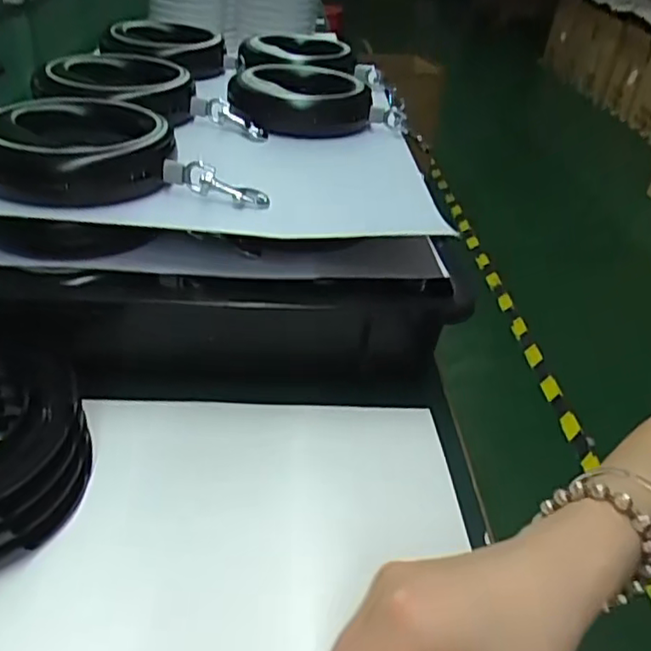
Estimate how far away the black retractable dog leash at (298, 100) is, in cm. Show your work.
Opposite edges: (226, 93), (372, 106)
True size ≈ 13.5 cm
Apparent size = sqrt((372 - 226)^2 + (106 - 93)^2) = 147 px
Focal length ≈ 620 px
Depth = focal length * true size / apparent size = 620 * 13.5 / 147 = 56.9 cm
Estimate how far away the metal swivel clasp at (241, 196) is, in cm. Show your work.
Opposite edges: (183, 168), (267, 208)
True size ≈ 6.2 cm
Apparent size = sqrt((267 - 183)^2 + (208 - 168)^2) = 93 px
Depth = focal length * true size / apparent size = 620 * 6.2 / 93 = 41.3 cm
